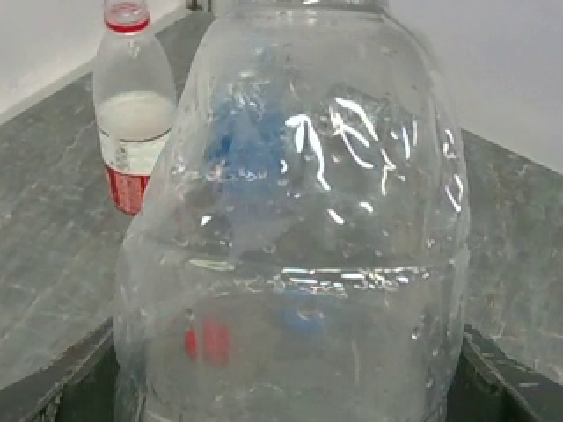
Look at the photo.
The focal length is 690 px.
For the spot at pixel <41, 80> and the spot at pixel <263, 224>, which is farther from the camera?
spot at pixel <41, 80>
How much is the distance from the spot at pixel <36, 197> to the spot at pixel <60, 143> (centimeters)? Number only.
8
The spot at pixel <312, 204> or the spot at pixel <60, 143>, which one's closer?
spot at pixel <312, 204>
Along the viewing direction, how far away is the spot at pixel <2, 132> (centimeters)? Number only.
72
So how far away from us is the spot at pixel <36, 197> in this picture (centimeters)? Number only.
66
Looking at this photo, what's the depth of the spot at pixel <46, 116> (centimeters)? Number only.
74
